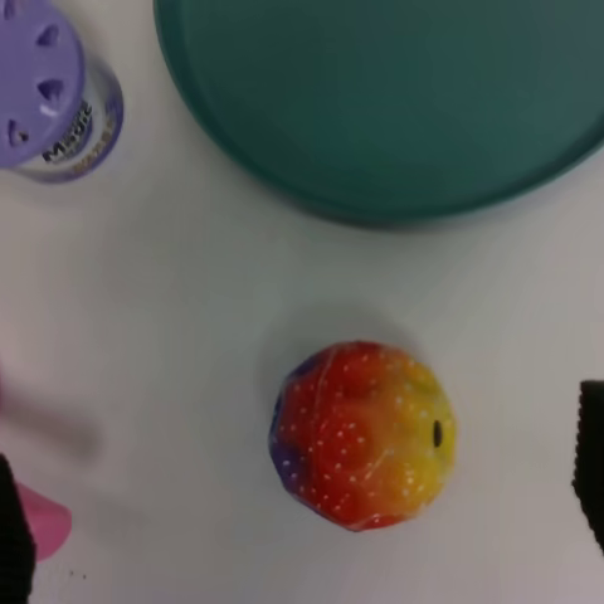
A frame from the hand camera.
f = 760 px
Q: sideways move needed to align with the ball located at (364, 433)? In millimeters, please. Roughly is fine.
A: right: 17
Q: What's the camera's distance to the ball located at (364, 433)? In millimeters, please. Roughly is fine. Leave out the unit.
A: 255
